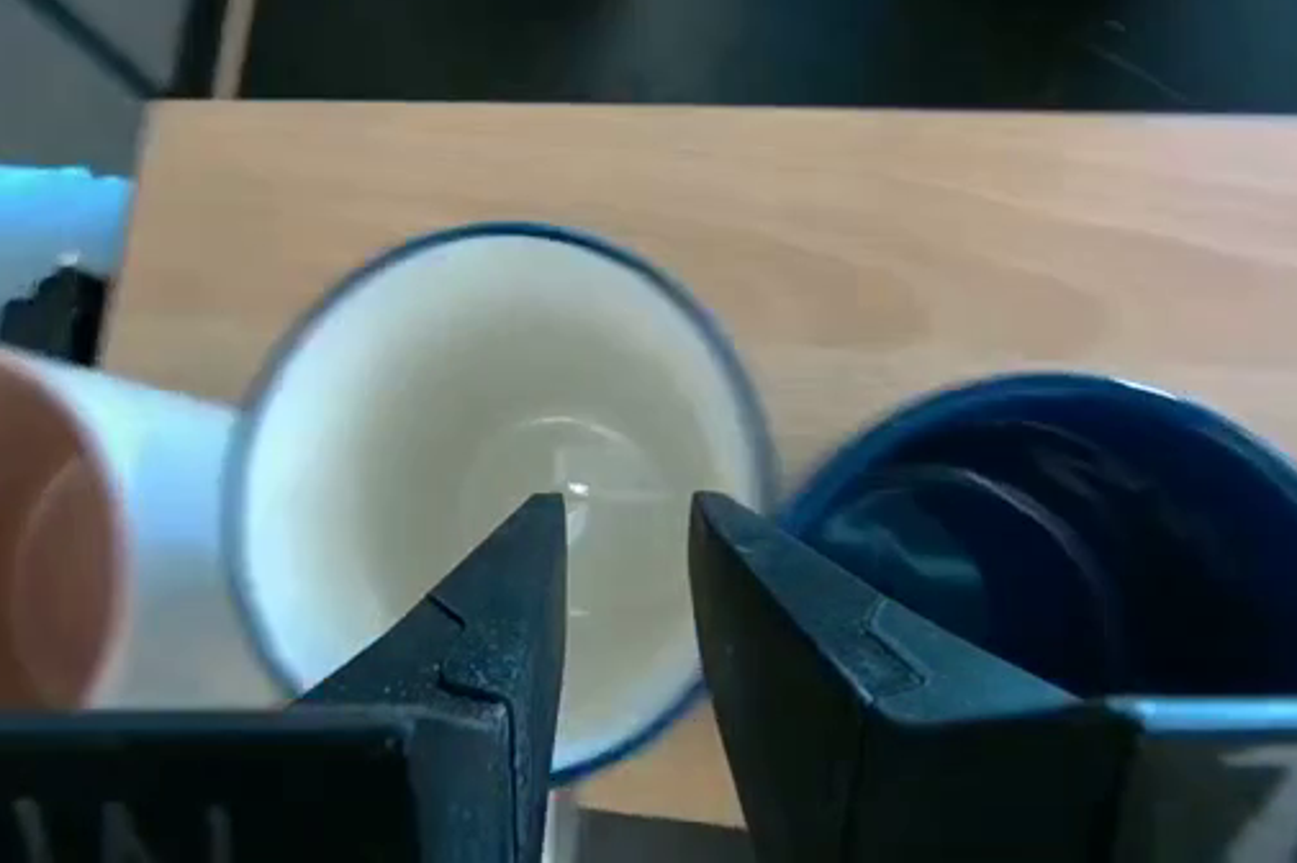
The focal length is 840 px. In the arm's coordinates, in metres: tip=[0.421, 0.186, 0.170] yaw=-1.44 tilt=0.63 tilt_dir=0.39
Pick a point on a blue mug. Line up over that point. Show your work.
Blue mug: pixel (1059, 507)
Going straight down, the gripper lands at: (685, 580)
Error right in the image ≈ 0.086 m
Error up in the image ≈ 0.015 m
Image right, in the arm's axes = (cos(yaw), sin(yaw)) = (cos(-1.44), sin(-1.44)) = (0.130, -0.991)
Image up, in the arm's axes = (-sin(yaw), cos(yaw)) = (0.991, 0.130)
Move = error right × image right + error up × image up = 0.086 × (0.130, -0.991) + 0.015 × (0.991, 0.130) = (0.026, -0.083) m
New position = tip + move = (0.421, 0.186) + (0.026, -0.083) = (0.447, 0.103) m
Distance to move = √(0.026² + (-0.083)²) = 0.087 m
Lined up already (within 0.02 m)? 0.087 ≥ 0.02, so no
